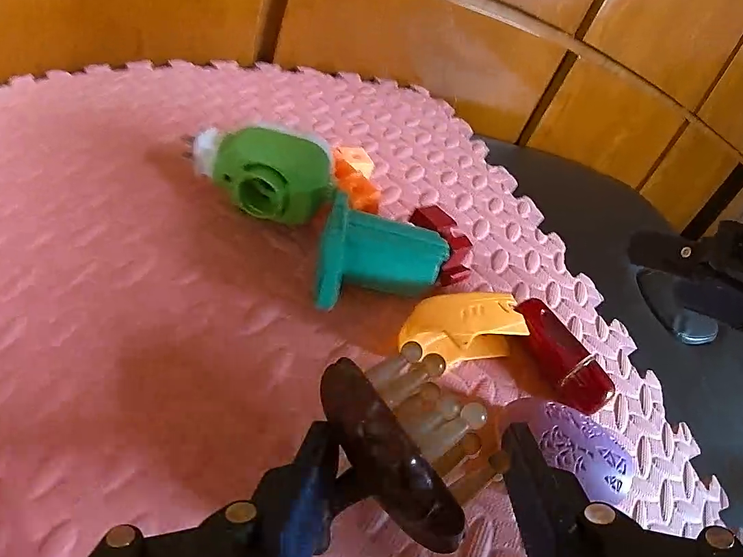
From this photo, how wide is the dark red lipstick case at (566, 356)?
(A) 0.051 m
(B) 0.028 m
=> (B)
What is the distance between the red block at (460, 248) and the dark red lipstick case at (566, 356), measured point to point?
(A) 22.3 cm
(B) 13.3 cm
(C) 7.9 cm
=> (C)
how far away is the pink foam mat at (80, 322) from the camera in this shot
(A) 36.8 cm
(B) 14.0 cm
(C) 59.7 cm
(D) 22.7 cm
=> (B)
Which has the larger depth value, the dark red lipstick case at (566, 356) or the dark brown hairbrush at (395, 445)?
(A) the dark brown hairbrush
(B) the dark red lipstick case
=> (B)
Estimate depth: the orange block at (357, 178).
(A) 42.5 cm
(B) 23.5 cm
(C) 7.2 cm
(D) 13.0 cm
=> (B)
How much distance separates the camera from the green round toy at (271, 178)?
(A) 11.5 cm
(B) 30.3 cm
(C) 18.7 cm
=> (C)
